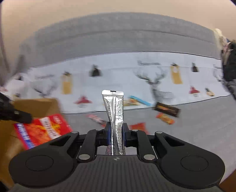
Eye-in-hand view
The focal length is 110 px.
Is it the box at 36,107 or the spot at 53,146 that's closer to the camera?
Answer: spot at 53,146
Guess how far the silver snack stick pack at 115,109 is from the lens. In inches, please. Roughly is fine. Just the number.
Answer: 6
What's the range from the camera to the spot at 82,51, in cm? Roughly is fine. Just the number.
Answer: 54
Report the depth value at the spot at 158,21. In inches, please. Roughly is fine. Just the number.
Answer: 20
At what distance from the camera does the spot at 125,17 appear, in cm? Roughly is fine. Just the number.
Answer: 50
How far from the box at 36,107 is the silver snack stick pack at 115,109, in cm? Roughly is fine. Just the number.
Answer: 40
